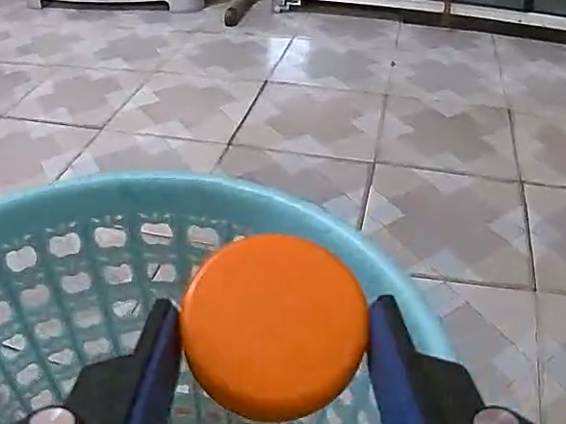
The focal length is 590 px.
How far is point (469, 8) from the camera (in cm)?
173.9
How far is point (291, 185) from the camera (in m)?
1.115
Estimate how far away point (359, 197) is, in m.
1.079
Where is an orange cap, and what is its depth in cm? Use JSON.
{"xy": [276, 317], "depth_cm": 11.6}
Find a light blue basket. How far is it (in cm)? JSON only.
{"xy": [78, 261], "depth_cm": 28.1}
